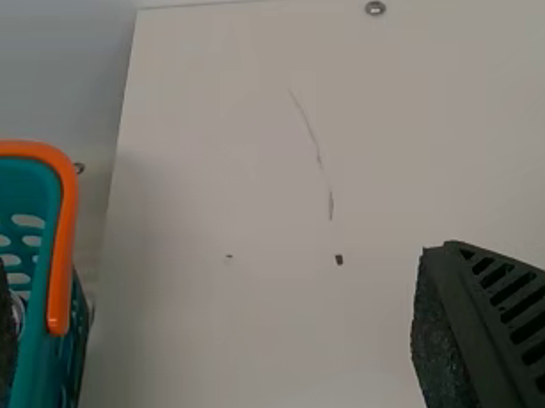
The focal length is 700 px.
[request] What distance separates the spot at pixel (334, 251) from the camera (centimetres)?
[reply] 36.7 cm, roughly.
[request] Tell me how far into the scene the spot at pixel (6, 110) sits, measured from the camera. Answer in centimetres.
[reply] Looks like 57.3 cm.
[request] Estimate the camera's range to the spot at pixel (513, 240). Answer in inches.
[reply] It's roughly 14.3 in from the lens.
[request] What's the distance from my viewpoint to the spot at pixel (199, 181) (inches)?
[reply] That's 15.8 in.
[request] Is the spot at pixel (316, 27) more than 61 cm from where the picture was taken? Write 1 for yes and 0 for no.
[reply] 0
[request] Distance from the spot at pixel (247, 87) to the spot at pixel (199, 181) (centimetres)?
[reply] About 8.0 cm, straight-line.
